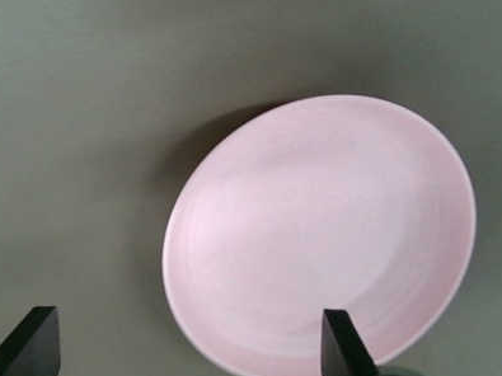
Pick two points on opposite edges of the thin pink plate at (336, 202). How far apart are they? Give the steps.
Actual size ≈ 19.6 cm
Edges: (166, 289), (471, 188)
Size in the image = sqrt((471 - 166)^2 + (289 - 188)^2) = 321 px
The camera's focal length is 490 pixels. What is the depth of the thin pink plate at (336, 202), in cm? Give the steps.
Depth = focal length * actual size / size in the image = 490 * 19.6 / 321 = 29.9 cm
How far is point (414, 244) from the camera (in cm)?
33.1
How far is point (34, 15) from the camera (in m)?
0.267
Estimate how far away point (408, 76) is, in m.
0.306
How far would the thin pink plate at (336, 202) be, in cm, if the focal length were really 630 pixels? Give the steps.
Depth = focal length * actual size / size in the image = 630 * 19.6 / 321 = 38.5 cm
